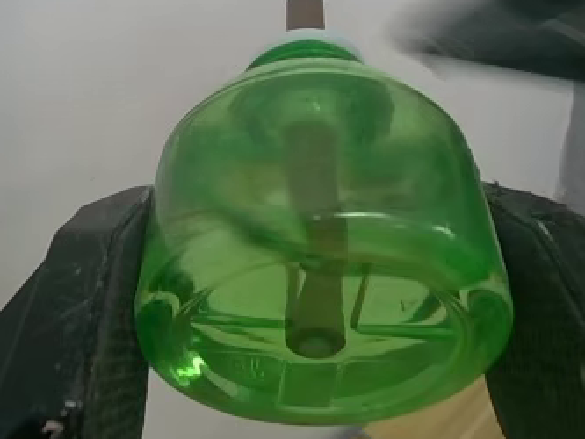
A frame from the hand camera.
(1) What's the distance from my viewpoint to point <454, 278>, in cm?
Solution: 7.4
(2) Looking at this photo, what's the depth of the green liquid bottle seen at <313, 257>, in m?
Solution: 0.072
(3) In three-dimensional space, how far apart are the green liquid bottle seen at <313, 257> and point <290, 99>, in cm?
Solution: 2.2
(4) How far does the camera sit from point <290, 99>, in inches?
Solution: 3.3
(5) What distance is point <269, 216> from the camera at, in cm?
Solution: 7.2
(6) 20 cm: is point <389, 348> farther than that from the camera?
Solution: no
